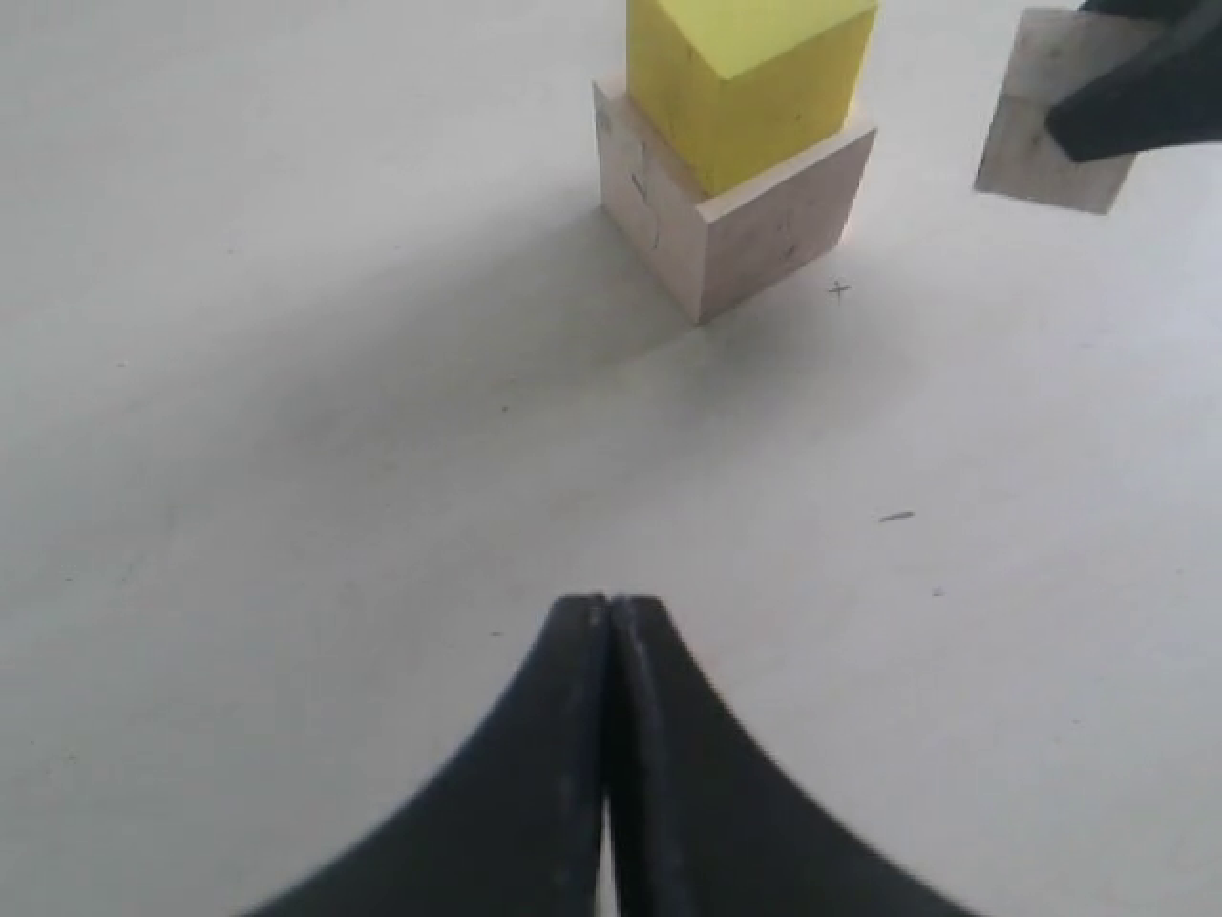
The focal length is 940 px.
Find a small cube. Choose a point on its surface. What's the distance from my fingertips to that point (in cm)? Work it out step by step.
Where the fingertips would meet: at (620, 666), depth ≈ 12.0 cm
Small cube: at (745, 81), depth ≈ 29.7 cm
Forward = object depth − fingertip depth = 29.7 − 12.0 = 17.7 cm
Right of the fingertips ≈ 4.2 cm
Down from the fingertips ≈ -13.7 cm
Total distance = √(forward² + right² + down²) = √(17.7² + 4.2² + (-13.7)²) = 22.8 cm
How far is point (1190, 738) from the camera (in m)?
0.34
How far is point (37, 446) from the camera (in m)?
0.40
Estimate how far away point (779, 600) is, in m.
0.36
